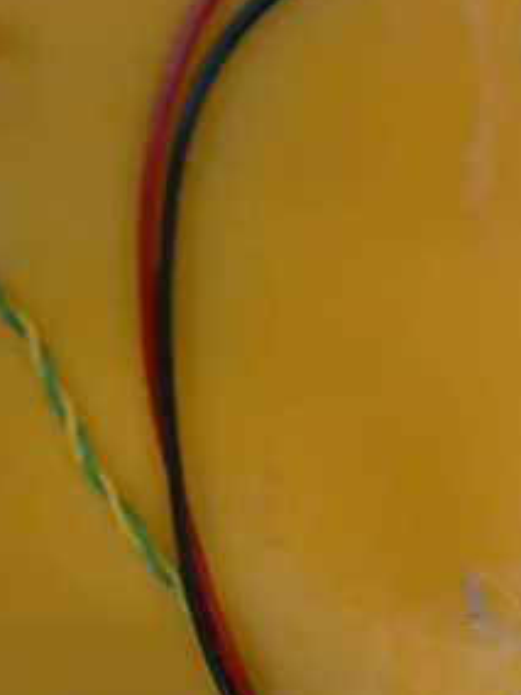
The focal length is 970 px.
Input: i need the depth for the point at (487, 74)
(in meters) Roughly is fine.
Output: Approximately 0.10 meters.
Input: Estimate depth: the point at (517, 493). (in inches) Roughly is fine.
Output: Approximately 4 inches.
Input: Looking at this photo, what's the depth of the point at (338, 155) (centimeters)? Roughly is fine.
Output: Approximately 11 centimeters.
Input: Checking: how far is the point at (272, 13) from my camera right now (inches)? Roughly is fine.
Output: Approximately 4 inches.
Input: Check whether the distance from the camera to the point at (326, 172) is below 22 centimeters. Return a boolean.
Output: True
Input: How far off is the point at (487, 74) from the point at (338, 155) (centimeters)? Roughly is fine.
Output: Approximately 2 centimeters.
